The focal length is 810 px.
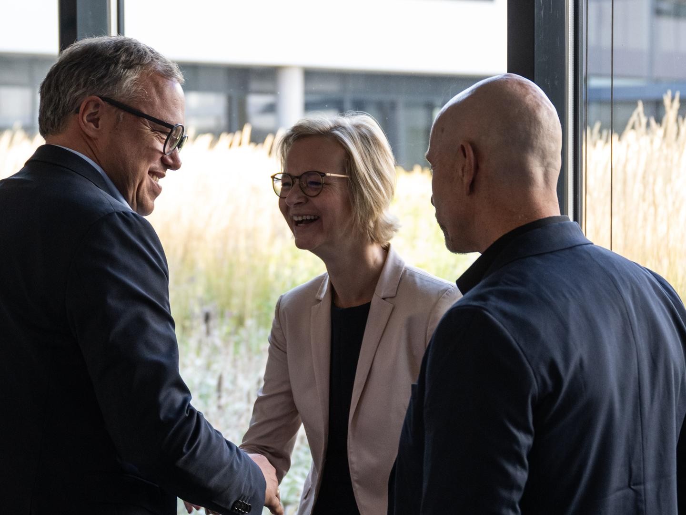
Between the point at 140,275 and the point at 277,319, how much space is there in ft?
2.70

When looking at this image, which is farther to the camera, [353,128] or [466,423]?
[353,128]

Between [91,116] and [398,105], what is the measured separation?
4.03ft

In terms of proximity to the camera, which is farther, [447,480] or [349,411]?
[349,411]

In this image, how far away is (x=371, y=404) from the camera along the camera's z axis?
207cm

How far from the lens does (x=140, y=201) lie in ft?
6.24

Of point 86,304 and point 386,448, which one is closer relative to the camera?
point 86,304

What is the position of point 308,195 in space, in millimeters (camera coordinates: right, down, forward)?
(-98, -176, 2291)

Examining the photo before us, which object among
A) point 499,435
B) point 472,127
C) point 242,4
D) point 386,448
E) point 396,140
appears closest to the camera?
point 499,435

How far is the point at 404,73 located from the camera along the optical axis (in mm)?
2790

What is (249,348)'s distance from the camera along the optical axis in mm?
3298

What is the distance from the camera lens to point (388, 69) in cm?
286

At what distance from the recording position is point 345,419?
215cm

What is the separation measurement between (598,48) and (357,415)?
1155mm

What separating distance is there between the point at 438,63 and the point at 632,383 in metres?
1.67

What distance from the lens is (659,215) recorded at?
7.11 feet

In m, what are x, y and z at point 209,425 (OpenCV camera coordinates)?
(-0.27, 0.34, 1.63)

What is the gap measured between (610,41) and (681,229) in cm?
53

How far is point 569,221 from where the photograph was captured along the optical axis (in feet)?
4.31

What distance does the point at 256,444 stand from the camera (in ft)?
7.45

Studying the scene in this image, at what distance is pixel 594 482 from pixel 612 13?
55.9 inches

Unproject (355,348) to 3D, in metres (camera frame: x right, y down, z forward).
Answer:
(0.03, 0.25, 2.21)

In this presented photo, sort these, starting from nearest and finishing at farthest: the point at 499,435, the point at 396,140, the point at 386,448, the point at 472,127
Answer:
the point at 499,435 < the point at 472,127 < the point at 386,448 < the point at 396,140
